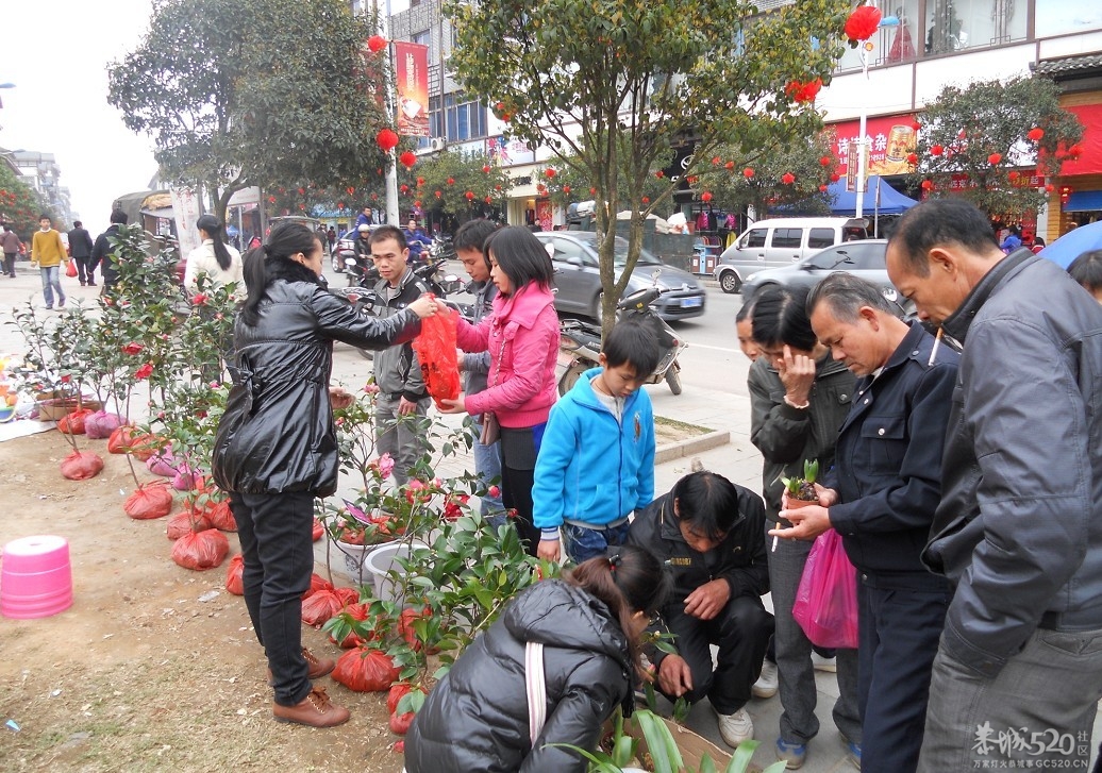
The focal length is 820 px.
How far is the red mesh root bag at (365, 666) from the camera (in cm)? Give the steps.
Edges: (331, 671), (399, 671)
Real span: about 24.3 cm
Span in pixels = 399 - 331 = 68 px
Distance from the camera = focal length * real span / span in pixels = 820 * 24.3 / 68 = 293.0 cm
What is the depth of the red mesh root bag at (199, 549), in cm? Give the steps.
Edges: (171, 550), (229, 550)
Real span: about 28.3 cm
Span in pixels = 229 - 171 = 58 px
Distance from the camera = focal length * real span / span in pixels = 820 * 28.3 / 58 = 400.1 cm
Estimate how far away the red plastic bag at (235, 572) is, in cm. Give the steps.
Edges: (234, 555), (234, 595)
Real span: about 18.5 cm
Span in pixels = 595 - 555 = 40 px
Distance from the camera = focal length * real span / span in pixels = 820 * 18.5 / 40 = 379.2 cm
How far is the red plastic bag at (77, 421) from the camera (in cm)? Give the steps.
Edges: (57, 427), (93, 412)
Real span: about 29.2 cm
Span in pixels = sqrt((93 - 57)^2 + (427 - 412)^2) = 39 px
Distance from the camera = focal length * real span / span in pixels = 820 * 29.2 / 39 = 613.9 cm
